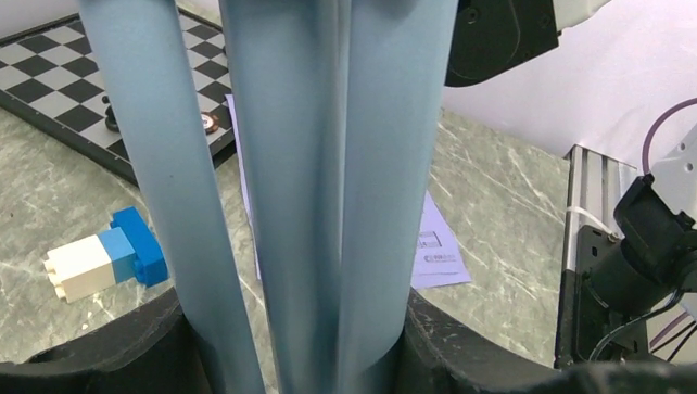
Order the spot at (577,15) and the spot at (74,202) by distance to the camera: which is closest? The nearer one is the spot at (577,15).
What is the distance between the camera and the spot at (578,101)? Somewhere near 0.678 m.
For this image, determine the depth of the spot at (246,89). About 0.072 m.
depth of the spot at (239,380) Depth: 0.101 m.
